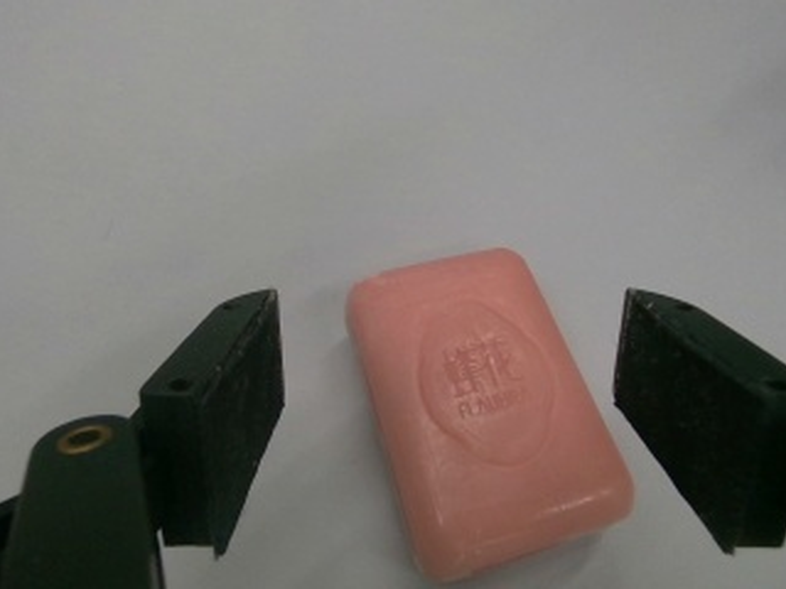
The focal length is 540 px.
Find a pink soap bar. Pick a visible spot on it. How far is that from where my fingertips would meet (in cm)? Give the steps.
Where the fingertips would meet: pixel (438, 330), depth ≈ 11.4 cm
Pink soap bar: pixel (509, 472), depth ≈ 11.9 cm
Forward = object depth - fingertip depth = 11.9 - 11.4 = 0.5 cm
Right of the fingertips ≈ 1.6 cm
Down from the fingertips ≈ 3.2 cm
Total distance = √(forward² + right² + down²) = √(0.5² + 1.6² + 3.2²) = 3.6 cm
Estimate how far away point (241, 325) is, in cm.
8.5
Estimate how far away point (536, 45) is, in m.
0.246
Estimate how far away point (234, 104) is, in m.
0.214
